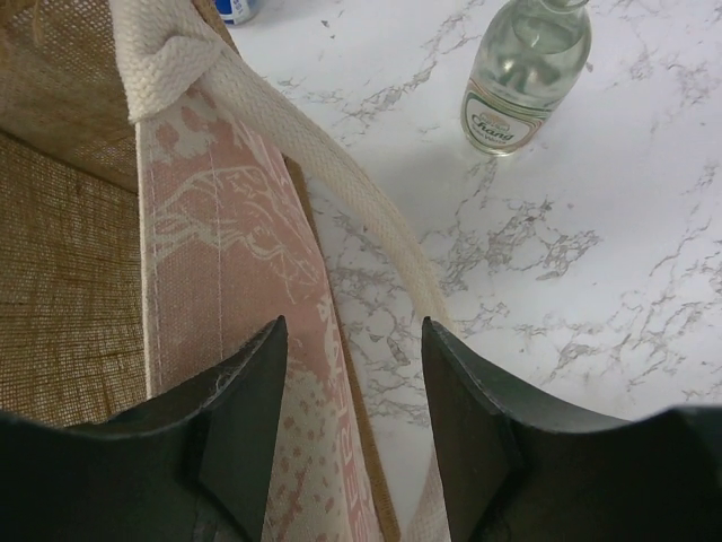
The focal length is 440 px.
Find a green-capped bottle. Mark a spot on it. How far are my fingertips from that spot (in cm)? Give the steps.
Where the fingertips would meet: pixel (353, 333), depth ~ 14.9 cm
Green-capped bottle: pixel (535, 45), depth ~ 24.4 cm
Forward = object depth - fingertip depth = 24.4 - 14.9 = 9.5 cm
Right of the fingertips ~ 10.0 cm
Down from the fingertips ~ -14.7 cm
Distance = sqrt(forward**2 + right**2 + down**2) = sqrt(9.5**2 + 10.0**2 + (-14.7)**2) = 20.2 cm
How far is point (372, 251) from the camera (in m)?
0.36
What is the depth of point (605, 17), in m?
0.38
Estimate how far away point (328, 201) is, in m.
0.37
